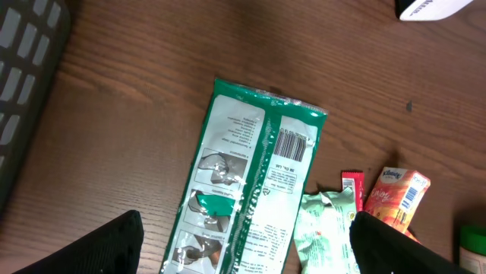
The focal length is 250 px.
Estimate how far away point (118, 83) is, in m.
0.275
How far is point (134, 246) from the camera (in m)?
0.094
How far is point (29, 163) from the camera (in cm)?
25.5
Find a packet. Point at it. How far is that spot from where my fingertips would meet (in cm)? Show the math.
Where the fingertips would meet: pixel (243, 225), depth ≈ 9.5 cm
Packet: pixel (250, 189), depth ≈ 28.2 cm
Forward = object depth - fingertip depth = 28.2 - 9.5 = 18.7 cm
Right of the fingertips ≈ 0.7 cm
Down from the fingertips ≈ 2.6 cm
Straight-line distance = √(forward² + right² + down²) = √(18.7² + 0.7² + 2.6²) = 18.9 cm
